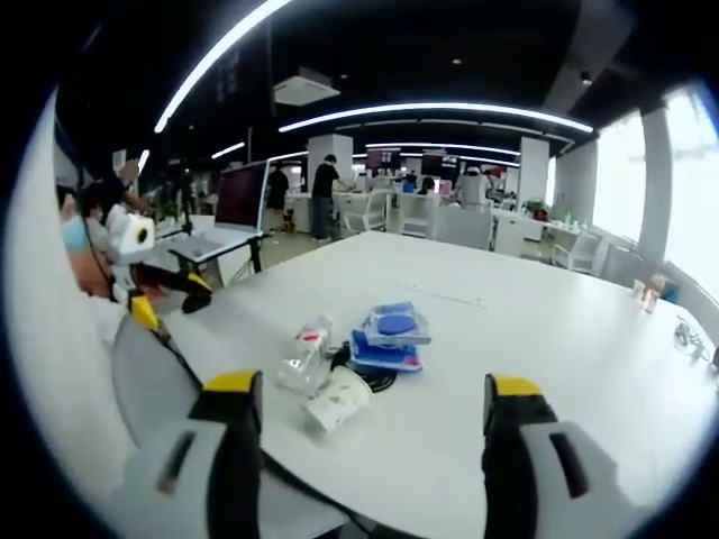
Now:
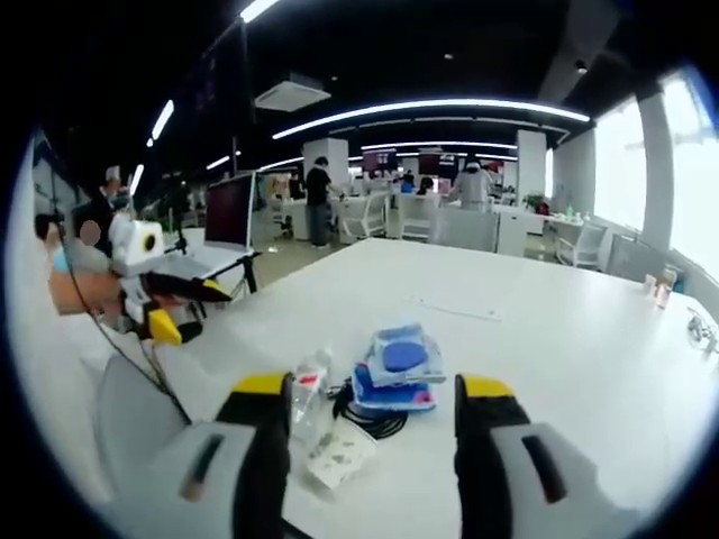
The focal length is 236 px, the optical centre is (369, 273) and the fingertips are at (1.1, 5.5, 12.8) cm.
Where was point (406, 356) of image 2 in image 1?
[397, 324]
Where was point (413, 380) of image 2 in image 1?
[403, 339]
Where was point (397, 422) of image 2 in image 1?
[387, 379]
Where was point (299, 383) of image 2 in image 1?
[303, 340]
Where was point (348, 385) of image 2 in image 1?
[346, 347]
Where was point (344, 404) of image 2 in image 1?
[341, 362]
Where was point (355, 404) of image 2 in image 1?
[351, 361]
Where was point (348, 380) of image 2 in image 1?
[346, 342]
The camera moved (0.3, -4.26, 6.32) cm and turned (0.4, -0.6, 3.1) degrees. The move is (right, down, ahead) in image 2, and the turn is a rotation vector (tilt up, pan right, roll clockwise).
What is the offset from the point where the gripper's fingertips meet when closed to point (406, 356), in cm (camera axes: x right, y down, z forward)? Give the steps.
Same point in image 1: (397, 324)
Lens distortion: too large to triangulate
Estimated depth ≈ 37.4 cm
Right of the camera ≈ 6.1 cm
Down from the camera ≈ 13.9 cm
Offset = (right, down, depth) - fingertips = (6.1, 13.9, 37.4) - (1.1, 5.5, 12.8) = (5.0, 8.4, 24.6) cm
Between the fingers? no
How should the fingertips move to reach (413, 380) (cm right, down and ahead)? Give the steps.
Same point in image 1: (403, 339)
Lens distortion: too large to triangulate
Estimated depth ≈ 29.1 cm
Right of the camera ≈ 5.9 cm
Down from the camera ≈ 14.5 cm
Offset = (right, down, depth) - fingertips = (5.9, 14.5, 29.1) - (1.1, 5.5, 12.8) = (4.8, 9.0, 16.3) cm
Between the fingers? no
